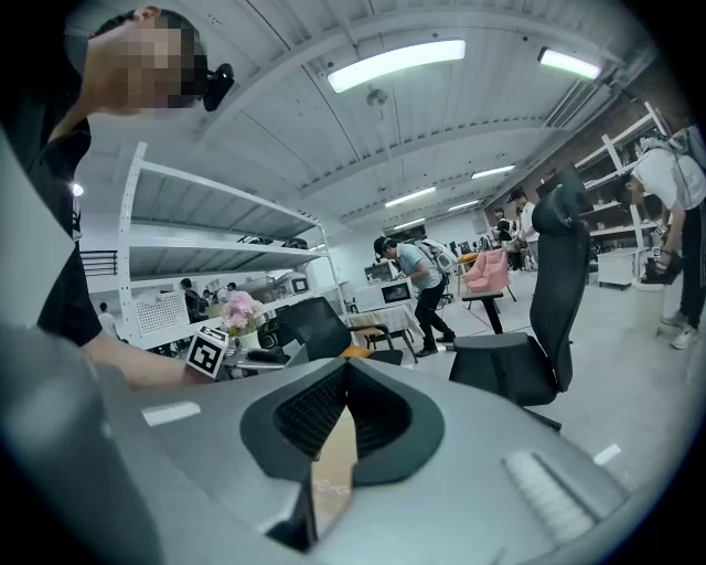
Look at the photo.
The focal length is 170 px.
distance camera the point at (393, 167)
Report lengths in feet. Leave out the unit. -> 9.4
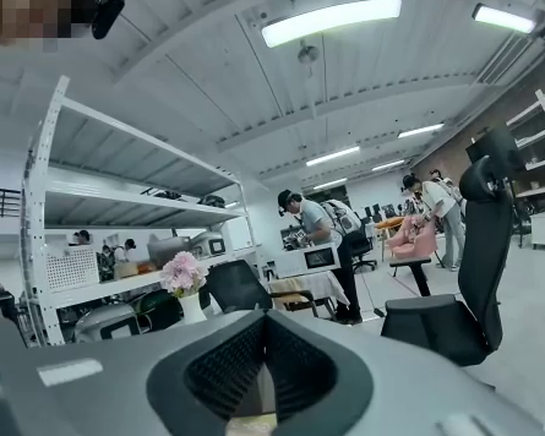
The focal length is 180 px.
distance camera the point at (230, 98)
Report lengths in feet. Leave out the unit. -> 7.0
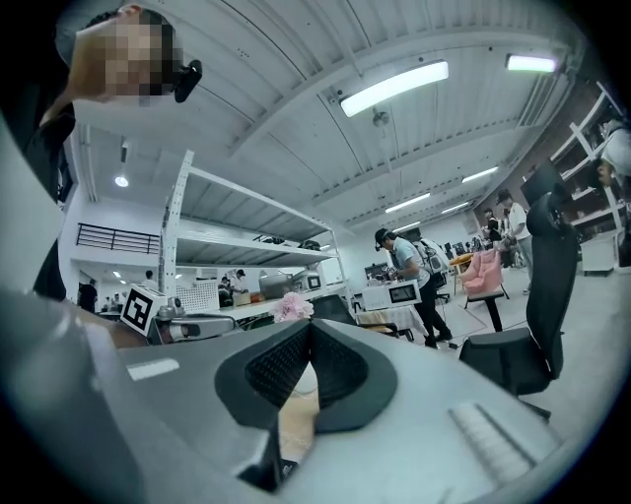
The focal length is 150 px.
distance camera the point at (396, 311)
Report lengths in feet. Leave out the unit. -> 4.4
